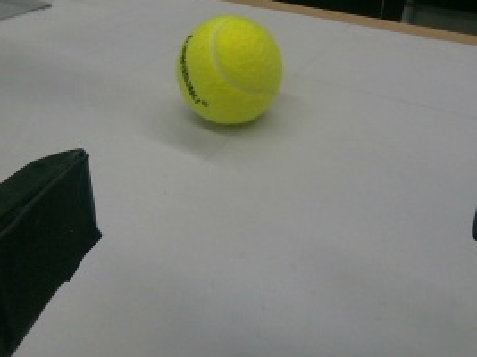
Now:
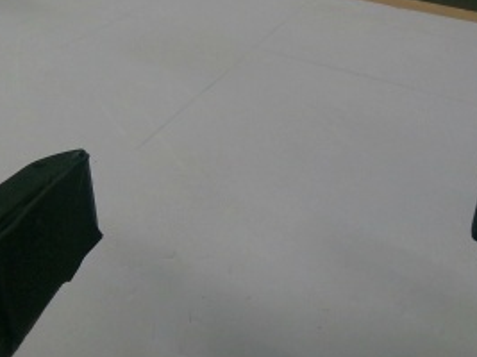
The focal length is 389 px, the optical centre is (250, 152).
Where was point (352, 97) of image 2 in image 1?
[391, 121]
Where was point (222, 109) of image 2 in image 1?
[272, 132]
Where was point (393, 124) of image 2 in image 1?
[432, 145]
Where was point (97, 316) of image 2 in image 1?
[180, 311]
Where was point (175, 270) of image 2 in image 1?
[245, 272]
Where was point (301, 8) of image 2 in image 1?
[335, 39]
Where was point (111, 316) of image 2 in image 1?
[193, 311]
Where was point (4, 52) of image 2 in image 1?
[71, 82]
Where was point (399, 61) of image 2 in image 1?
[432, 88]
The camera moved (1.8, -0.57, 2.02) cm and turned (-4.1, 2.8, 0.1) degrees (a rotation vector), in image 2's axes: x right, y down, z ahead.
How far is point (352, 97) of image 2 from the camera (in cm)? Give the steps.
In image 1: (391, 121)
Lens distortion: small
Corrected for the turn = (391, 121) rotated by (4.1, -2.8, -0.1) degrees = (371, 93)
Shift in x = 371 - 352 = 19 px
Pixels from centre = 371 - 250 = 121 px
Depth = (focal length * move right - pixels from centre * move ahead) / shift = (389 * 1.8 - 121 * 2.02) / 19 = (700.2 - 244.42) / 19 = 455.78 / 19 = 24.0 cm
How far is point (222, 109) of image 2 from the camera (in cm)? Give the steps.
In image 1: (272, 132)
Lens distortion: small
Corrected for the turn = (272, 132) rotated by (4.1, -2.8, -0.1) degrees = (253, 104)
Shift in x = 253 - 222 = 31 px
Pixels from centre = 253 - 250 = 3 px
Depth = (focal length * move right - pixels from centre * move ahead) / shift = (389 * 1.8 - 3 * 2.02) / 31 = (700.2 - 6.06) / 31 = 694.14 / 31 = 22.4 cm
